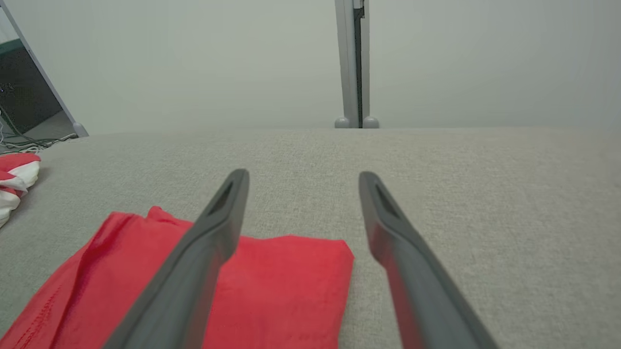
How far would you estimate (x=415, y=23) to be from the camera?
53.5cm

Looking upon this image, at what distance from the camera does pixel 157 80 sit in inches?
30.15

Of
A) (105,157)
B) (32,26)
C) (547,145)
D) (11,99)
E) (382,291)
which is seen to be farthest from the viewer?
(11,99)

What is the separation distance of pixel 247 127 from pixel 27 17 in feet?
2.365

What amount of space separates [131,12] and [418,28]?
0.681 m

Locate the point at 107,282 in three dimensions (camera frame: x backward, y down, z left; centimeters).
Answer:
(-19.0, 7.4, 14.1)

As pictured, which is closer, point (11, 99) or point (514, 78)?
point (514, 78)

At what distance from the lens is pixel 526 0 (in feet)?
1.537

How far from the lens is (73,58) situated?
792mm

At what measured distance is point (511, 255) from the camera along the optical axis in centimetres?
21.0

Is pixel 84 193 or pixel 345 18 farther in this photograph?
pixel 345 18

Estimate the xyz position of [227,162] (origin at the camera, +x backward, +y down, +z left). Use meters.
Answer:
(-0.368, -0.016, 0.110)

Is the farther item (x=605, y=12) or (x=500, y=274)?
(x=605, y=12)

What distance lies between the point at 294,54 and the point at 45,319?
603mm

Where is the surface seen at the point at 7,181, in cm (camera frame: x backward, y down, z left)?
(-33.7, 0.9, 38.9)

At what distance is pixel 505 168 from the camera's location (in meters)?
0.291

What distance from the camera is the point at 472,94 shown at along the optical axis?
0.592 meters

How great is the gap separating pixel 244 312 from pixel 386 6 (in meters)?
0.579

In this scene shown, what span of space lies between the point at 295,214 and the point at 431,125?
0.513 m

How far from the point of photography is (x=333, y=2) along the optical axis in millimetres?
547

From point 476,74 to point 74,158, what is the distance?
77.1 cm

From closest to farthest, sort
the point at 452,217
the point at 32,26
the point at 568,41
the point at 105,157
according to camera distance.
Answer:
the point at 452,217 → the point at 105,157 → the point at 568,41 → the point at 32,26

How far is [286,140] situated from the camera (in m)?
0.402
